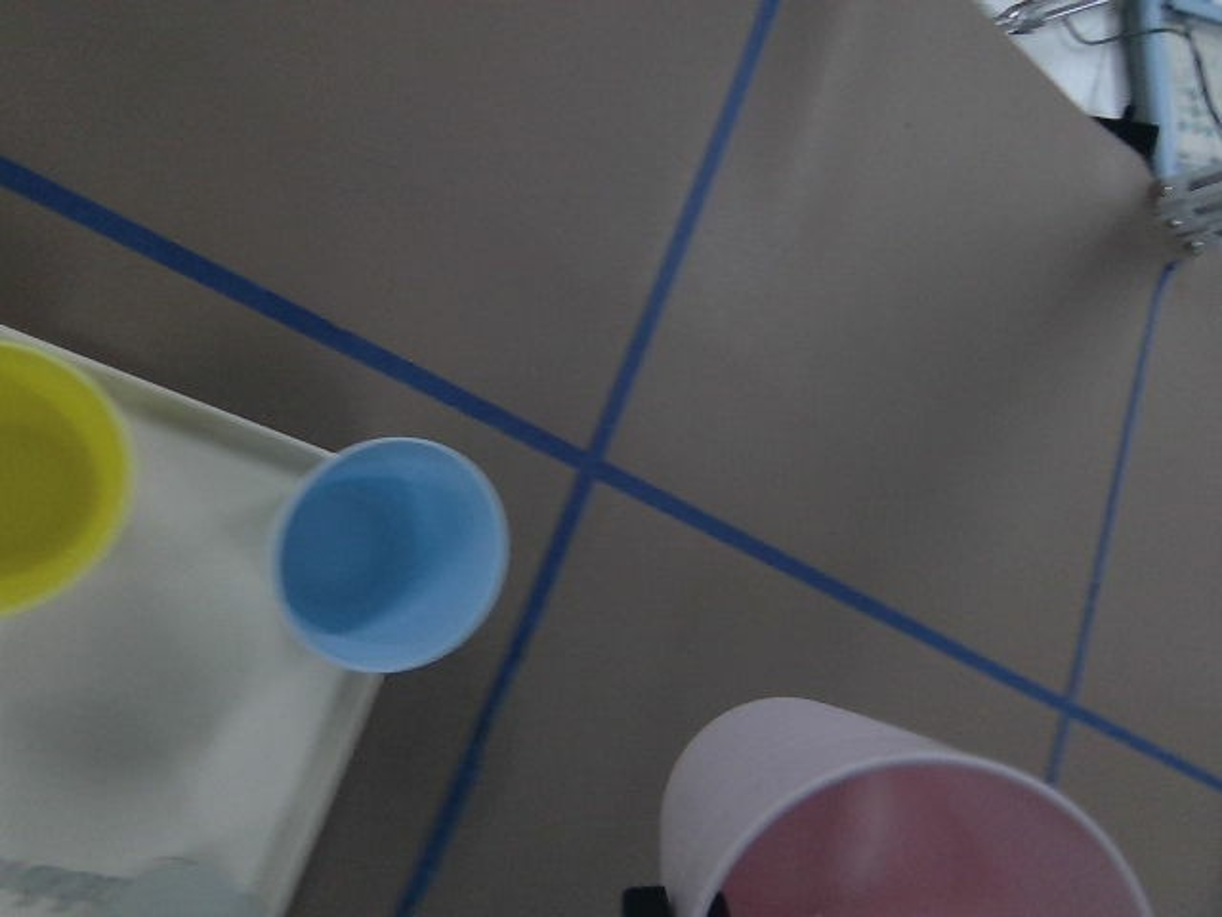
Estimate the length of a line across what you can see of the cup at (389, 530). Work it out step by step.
Real size ≈ 7.6 cm
Edge pixels: (389, 438), (389, 671)
Size in the image = 671 - 438 = 233 px
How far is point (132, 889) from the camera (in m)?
0.32
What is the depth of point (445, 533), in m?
0.34
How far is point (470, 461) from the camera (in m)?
0.40
